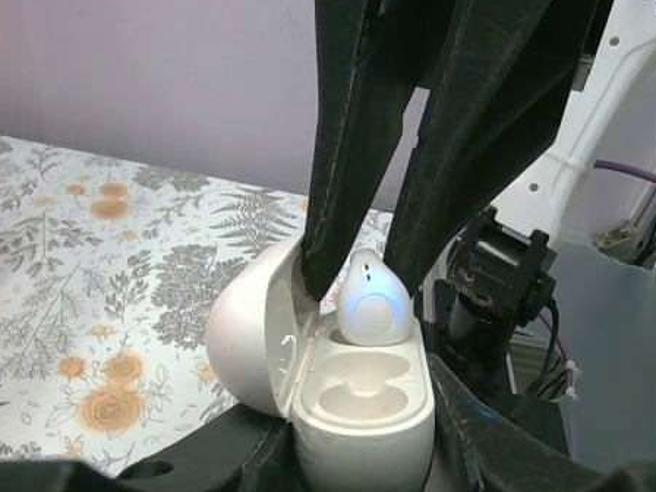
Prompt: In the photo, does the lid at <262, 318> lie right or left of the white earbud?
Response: left

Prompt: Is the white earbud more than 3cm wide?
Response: no

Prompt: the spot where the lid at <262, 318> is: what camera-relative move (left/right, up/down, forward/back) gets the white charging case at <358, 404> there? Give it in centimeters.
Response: 1.5cm left, 1.4cm up, 0.1cm back

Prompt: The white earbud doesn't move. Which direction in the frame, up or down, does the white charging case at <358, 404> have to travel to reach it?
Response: up

